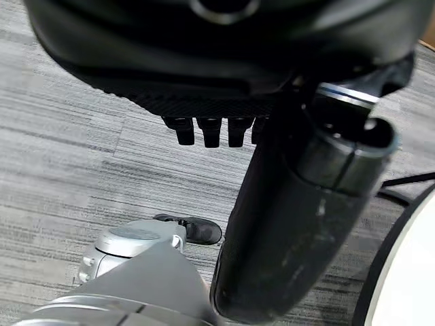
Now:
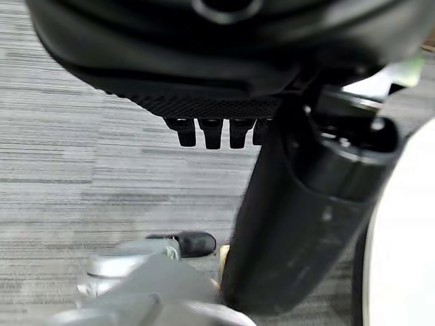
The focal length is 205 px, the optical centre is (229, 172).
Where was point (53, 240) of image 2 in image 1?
[70, 201]
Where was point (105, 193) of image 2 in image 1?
[125, 166]
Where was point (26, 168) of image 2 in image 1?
[54, 126]
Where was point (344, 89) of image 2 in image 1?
moved
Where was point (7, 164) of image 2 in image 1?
[37, 119]
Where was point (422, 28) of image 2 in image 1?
on the gripper
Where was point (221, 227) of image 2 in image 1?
hidden
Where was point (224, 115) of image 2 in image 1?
on the gripper
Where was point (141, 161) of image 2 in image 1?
[164, 141]
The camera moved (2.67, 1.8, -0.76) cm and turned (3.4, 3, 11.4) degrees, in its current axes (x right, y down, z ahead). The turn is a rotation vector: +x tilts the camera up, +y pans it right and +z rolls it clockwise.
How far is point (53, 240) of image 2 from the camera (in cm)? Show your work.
In image 1: (70, 201)
Lens distortion: small
Corrected for the turn = (70, 201) rotated by (-3.4, -3, -11.4) degrees = (60, 249)
Disparity in y = 249 − 240 = 9 px, too small to triangulate
Depth ≈ 52.2 cm
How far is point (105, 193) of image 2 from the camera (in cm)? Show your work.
In image 1: (125, 166)
Lens distortion: small
Corrected for the turn = (125, 166) rotated by (-3.4, -3, -11.4) degrees = (113, 201)
Disparity in x = 113 − 105 = 8 px, too small to triangulate
Depth ≈ 57.4 cm
